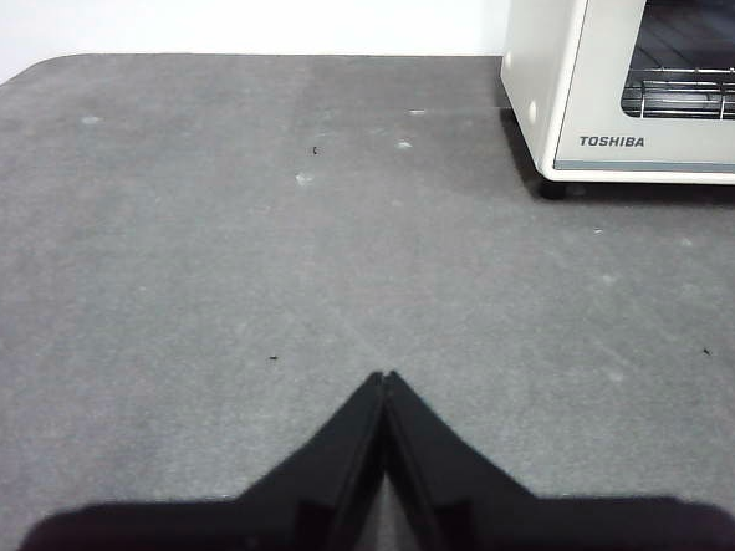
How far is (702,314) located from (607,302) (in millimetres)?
49

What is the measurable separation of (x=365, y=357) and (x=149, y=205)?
0.699 ft

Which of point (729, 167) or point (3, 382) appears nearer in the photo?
point (3, 382)

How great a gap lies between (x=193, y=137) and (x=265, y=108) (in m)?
0.087

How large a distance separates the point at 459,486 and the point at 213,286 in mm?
268

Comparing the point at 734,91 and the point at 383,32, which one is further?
the point at 383,32

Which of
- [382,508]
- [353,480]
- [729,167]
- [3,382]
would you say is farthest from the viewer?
[729,167]

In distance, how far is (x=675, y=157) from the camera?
0.364 metres

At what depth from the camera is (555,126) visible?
14.10 inches

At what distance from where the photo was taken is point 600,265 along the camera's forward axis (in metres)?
0.341

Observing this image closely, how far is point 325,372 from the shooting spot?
0.272 metres

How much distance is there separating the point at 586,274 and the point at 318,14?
0.491 metres

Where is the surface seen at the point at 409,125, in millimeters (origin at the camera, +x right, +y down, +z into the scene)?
(39, -139, 521)

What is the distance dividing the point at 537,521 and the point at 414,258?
0.299 m

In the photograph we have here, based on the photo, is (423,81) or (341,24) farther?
(341,24)

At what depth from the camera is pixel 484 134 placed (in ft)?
1.647

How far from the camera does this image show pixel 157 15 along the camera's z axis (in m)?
0.670

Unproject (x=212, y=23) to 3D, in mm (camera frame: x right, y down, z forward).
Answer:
(-182, -297, 674)

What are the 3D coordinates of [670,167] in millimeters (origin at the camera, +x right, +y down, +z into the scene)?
(199, -71, 368)

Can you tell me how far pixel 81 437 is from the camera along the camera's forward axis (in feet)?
0.802

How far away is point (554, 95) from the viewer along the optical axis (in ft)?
1.149

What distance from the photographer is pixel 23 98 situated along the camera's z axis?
569 millimetres

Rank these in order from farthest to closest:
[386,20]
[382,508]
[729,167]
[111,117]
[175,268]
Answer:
[386,20] > [111,117] > [729,167] > [175,268] > [382,508]
